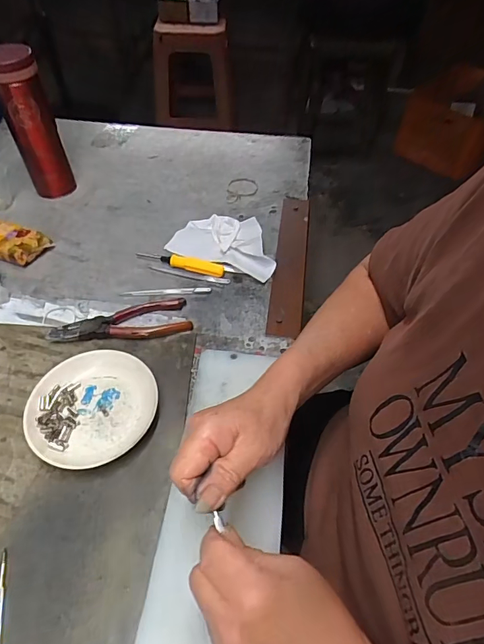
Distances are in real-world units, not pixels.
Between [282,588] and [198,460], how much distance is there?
3.54 inches

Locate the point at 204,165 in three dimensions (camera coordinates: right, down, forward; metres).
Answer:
(-0.060, -0.248, 0.685)

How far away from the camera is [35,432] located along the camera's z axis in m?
0.391

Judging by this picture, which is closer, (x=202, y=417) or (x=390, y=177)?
(x=202, y=417)

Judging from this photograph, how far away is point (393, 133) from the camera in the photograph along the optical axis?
1.599m

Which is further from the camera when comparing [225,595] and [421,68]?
[421,68]

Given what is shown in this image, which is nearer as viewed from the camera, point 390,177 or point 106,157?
point 106,157

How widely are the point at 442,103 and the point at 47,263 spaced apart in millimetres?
1522

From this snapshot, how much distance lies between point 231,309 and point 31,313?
23.1 centimetres

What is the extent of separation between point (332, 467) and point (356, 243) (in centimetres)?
107.8

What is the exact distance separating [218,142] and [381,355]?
0.539 meters

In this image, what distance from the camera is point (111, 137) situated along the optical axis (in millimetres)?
734

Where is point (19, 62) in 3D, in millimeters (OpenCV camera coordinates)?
(-258, -301, 502)

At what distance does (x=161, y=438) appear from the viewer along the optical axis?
39.5 centimetres

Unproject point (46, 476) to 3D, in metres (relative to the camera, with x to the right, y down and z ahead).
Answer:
(-0.170, 0.135, 0.377)

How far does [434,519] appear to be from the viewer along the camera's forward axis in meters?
0.245

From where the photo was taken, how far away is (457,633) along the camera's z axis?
0.220m

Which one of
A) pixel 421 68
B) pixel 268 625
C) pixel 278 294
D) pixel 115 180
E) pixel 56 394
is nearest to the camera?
pixel 268 625

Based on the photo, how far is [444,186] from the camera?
152.2 centimetres

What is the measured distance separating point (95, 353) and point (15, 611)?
21.6cm

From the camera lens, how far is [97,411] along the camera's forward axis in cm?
41.4

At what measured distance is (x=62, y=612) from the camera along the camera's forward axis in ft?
1.028

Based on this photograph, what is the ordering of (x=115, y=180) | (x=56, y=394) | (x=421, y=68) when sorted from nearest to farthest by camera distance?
(x=56, y=394) < (x=115, y=180) < (x=421, y=68)
